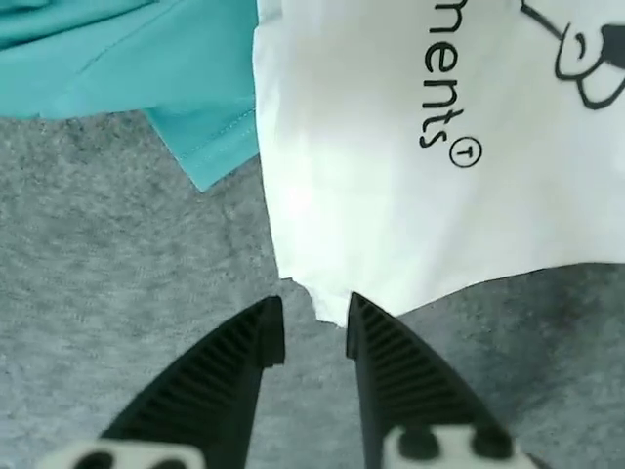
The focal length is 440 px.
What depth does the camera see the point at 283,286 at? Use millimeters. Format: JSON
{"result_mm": 228}
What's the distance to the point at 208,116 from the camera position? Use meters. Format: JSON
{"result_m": 0.193}
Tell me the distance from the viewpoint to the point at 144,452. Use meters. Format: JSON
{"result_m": 0.072}
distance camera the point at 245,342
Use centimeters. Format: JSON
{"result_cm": 11.2}
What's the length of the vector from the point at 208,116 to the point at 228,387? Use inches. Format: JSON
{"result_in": 5.1}
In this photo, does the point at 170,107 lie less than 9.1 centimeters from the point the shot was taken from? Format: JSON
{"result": false}
